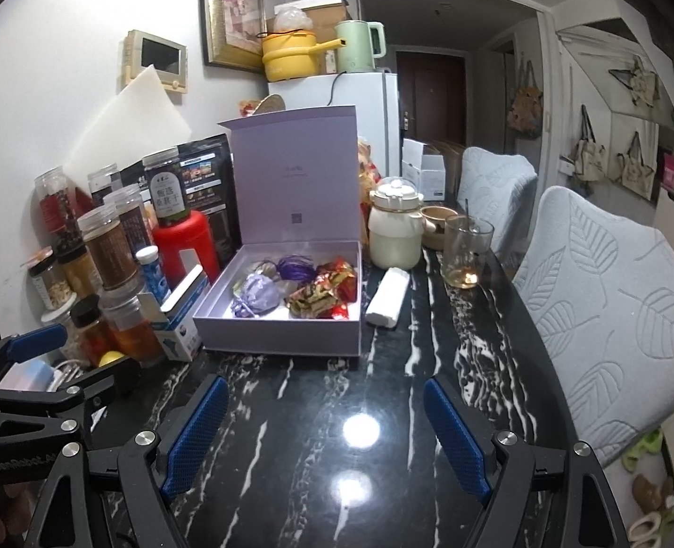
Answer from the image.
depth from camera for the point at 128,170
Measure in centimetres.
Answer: 40.5
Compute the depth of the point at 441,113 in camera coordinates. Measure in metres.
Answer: 3.237
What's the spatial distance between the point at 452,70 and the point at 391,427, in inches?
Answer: 161.6
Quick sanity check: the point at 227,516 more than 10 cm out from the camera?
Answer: Yes
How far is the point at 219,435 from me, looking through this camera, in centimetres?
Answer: 25.8
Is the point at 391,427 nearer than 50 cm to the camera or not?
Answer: Yes
